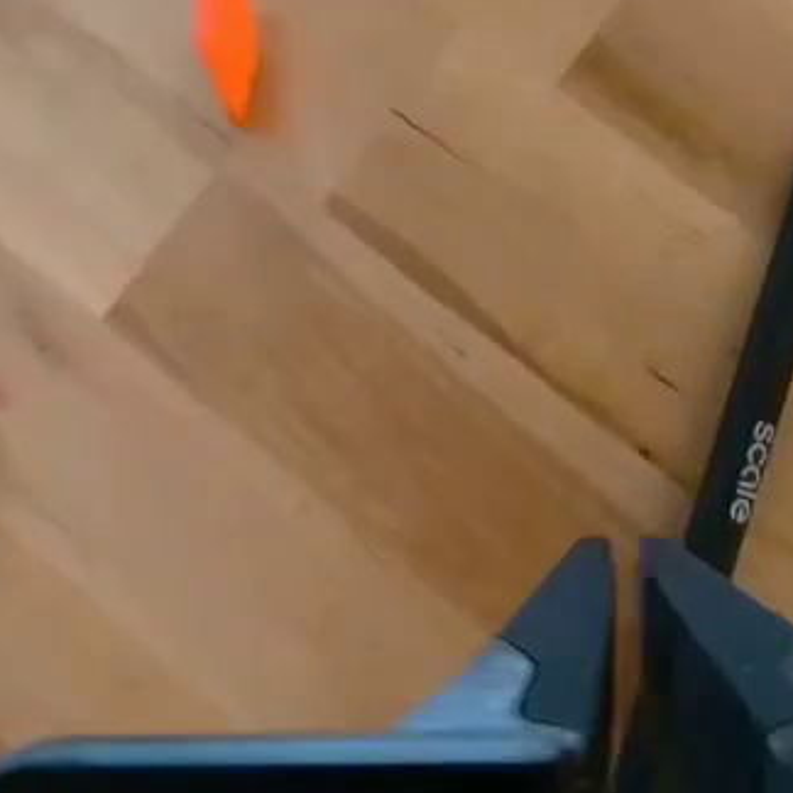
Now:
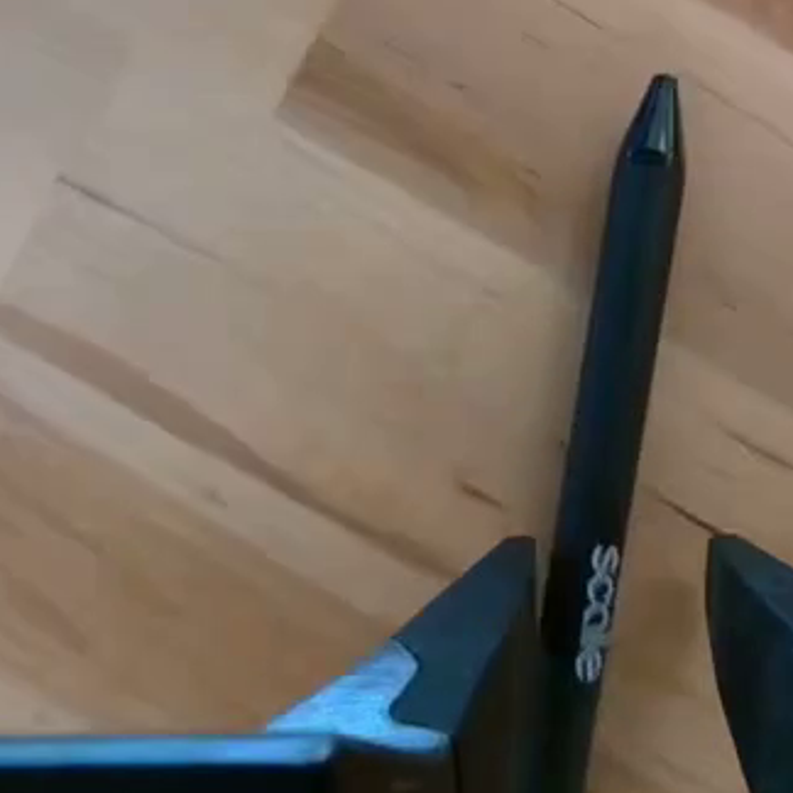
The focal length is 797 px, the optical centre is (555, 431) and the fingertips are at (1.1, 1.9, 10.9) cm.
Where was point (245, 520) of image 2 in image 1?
[479, 370]
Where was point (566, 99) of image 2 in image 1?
[770, 95]
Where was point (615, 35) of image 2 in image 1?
out of view
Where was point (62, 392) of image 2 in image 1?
[366, 262]
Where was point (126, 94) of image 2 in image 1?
[450, 58]
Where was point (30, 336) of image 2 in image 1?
[350, 219]
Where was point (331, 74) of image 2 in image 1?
[597, 60]
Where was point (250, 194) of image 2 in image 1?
[528, 139]
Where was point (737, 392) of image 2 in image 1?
out of view
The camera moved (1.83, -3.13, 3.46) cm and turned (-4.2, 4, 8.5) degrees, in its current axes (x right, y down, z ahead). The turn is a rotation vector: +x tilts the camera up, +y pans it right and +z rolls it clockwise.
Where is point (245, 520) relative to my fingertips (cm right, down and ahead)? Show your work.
Match in image 1: (479, 370)
Lens distortion: small
Without the rotation = (479, 370) rotated by (4.2, -4, -8.5) degrees = (409, 326)
Disparity in y = 326 − 520 = -194 px
Pixels from centre = 326 − 431 = -105 px
Depth = (focal length × move down − pixels from centre × move ahead) ÷ disparity = (797 × (-3.13) − (-105) × 3.46) ÷ (-194) = (-2494.61 − (-363.3)) ÷ (-194) = -2131.31 ÷ (-194) = 11.0 cm
Right of the camera = (x − centre x) × depth ÷ focal length = (245 − 555) × 11.0 ÷ 797 = -4.3 cm
Down from the camera = (y − centre y) × depth ÷ focal length = (520 − 431) × 11.0 ÷ 797 = 1.2 cm
Offset = (right, down, depth) − fingertips = (-4.3, 1.2, 11.0) − (1.1, 1.9, 10.9) = (-5.4, -0.7, 0.1) cm
Would closing now pinch that exact spot? no
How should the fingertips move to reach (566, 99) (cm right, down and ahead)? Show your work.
Match in image 1: (770, 95)
Lens distortion: small
Without the rotation = (770, 95) rotated by (4.2, -4, -8.5) degrees = (661, 4)
Disparity in x = 661 − 566 = 95 px
Pixels from centre = 661 − 555 = 106 px
Depth = (focal length × move right − pixels from centre × move ahead) ÷ disparity = (797 × 1.83 − 106 × 3.46) ÷ 95 = (1458.51 − 366.76) ÷ 95 = 1091.75 ÷ 95 = 11.5 cm
Right of the camera = (x − centre x) × depth ÷ focal length = (566 − 555) × 11.5 ÷ 797 = 0.2 cm
Down from the camera = (y − centre y) × depth ÷ focal length = (99 − 431) × 11.5 ÷ 797 = -4.8 cm
Offset = (right, down, depth) − fingertips = (0.2, -4.8, 11.5) − (1.1, 1.9, 10.9) = (-0.9, -6.7, 0.6) cm
Would closing now pinch that exact spot? no
